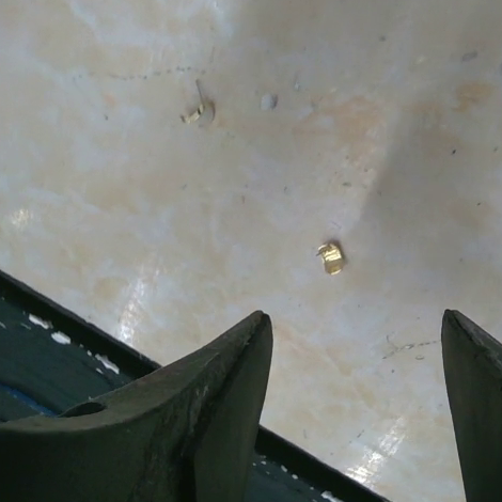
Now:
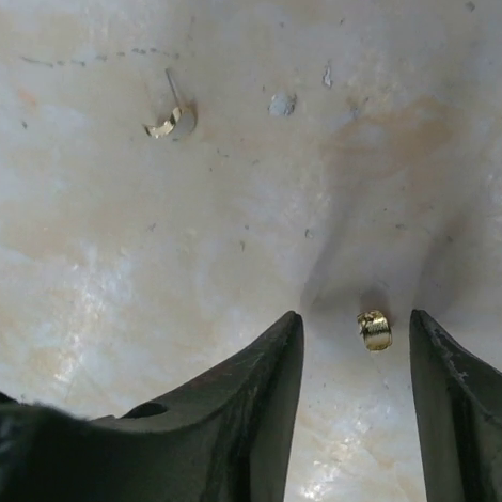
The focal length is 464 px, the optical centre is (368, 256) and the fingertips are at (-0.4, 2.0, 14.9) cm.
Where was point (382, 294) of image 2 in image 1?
[336, 232]
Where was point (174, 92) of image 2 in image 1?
[201, 94]
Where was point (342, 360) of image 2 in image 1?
[311, 283]
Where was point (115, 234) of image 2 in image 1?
[160, 192]
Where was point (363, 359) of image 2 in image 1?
[325, 283]
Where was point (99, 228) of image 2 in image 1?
[150, 187]
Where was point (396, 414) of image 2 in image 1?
[351, 329]
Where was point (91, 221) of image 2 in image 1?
[144, 183]
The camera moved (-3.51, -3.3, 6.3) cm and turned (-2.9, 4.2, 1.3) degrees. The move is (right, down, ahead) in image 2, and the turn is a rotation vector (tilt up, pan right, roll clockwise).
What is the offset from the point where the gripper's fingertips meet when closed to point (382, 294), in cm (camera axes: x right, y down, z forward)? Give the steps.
Same point in image 1: (336, 232)
Lens distortion: small
With the camera's turn undone = (336, 232) rotated by (2.9, -4.2, -1.3) degrees = (301, 209)
Shift in y = 209 − 294 = -85 px
Pixels from centre = 209 − 256 = -47 px
Depth = (focal length × move down − pixels from centre × move ahead) ÷ shift = (464 × (-3.3) − (-47) × 6.3) ÷ (-85) = (-1531.2 − (-296.1)) ÷ (-85) = -1235.1 ÷ (-85) = 14.5 cm
Right of the camera = (x − centre x) × depth ÷ focal length = (382 − 368) × 14.5 ÷ 464 = 0.4 cm
Down from the camera = (y − centre y) × depth ÷ focal length = (294 − 256) × 14.5 ÷ 464 = 1.2 cm
Offset = (right, down, depth) − fingertips = (0.4, 1.2, 14.5) − (-0.4, 2.0, 14.9) = (0.8, -0.8, -0.4) cm
Between the fingers? yes
